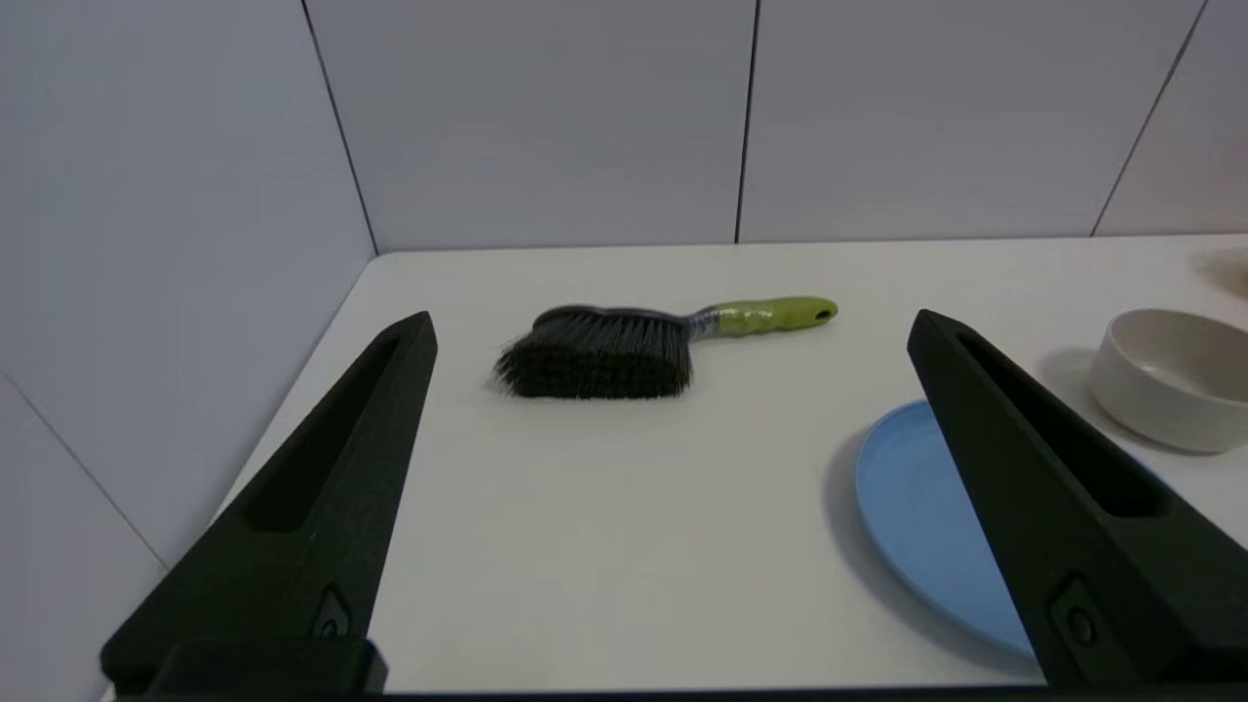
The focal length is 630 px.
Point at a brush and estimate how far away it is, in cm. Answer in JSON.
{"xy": [600, 352], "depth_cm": 48.0}
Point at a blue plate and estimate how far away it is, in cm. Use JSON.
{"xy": [916, 508], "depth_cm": 40.7}
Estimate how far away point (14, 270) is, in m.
0.28
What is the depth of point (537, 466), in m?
0.45
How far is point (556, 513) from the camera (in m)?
0.42
